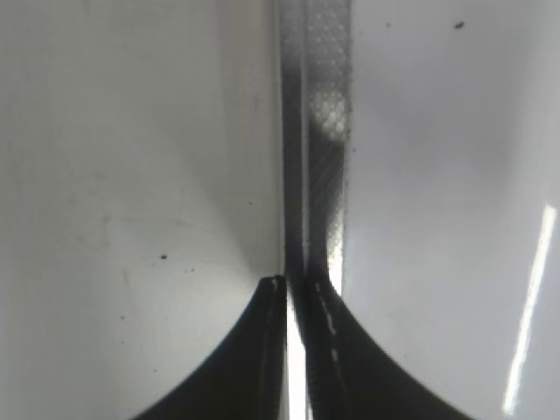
(1) Along the viewing direction, how far away is the spot at pixel (x=123, y=23)?
(a) 0.106 m (b) 0.058 m
Solution: (a) 0.106 m
(2) Tell me the distance from the viewpoint to the spot at pixel (x=318, y=355).
(a) 0.085 m (b) 0.119 m (c) 0.060 m (d) 0.168 m
Solution: (a) 0.085 m
(3) The spot at pixel (x=297, y=133) closer than 0.2 m to the lens?
(a) No (b) Yes
Solution: (b) Yes
(4) how far away is the spot at pixel (x=491, y=198) from the camera in this shot
(a) 0.064 m (b) 0.130 m
Solution: (b) 0.130 m
(5) Identify the one closer to the camera: the spot at pixel (x=416, y=254) or the spot at pixel (x=192, y=52).
(a) the spot at pixel (x=192, y=52) (b) the spot at pixel (x=416, y=254)
Solution: (a) the spot at pixel (x=192, y=52)
(6) Could you estimate how far the spot at pixel (x=530, y=157) is from the camera?
(a) 0.067 m (b) 0.019 m (c) 0.126 m (d) 0.035 m
Solution: (c) 0.126 m
